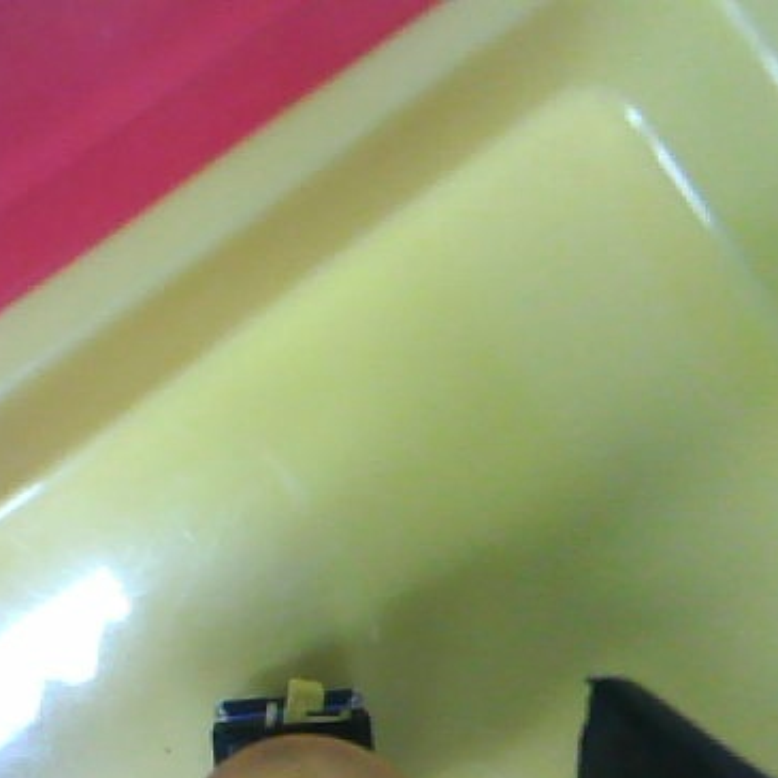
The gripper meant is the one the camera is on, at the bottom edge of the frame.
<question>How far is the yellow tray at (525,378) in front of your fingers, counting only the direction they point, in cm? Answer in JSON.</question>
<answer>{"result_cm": 12.3}</answer>
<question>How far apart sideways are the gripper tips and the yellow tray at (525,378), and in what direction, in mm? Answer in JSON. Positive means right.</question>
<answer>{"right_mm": 53}</answer>
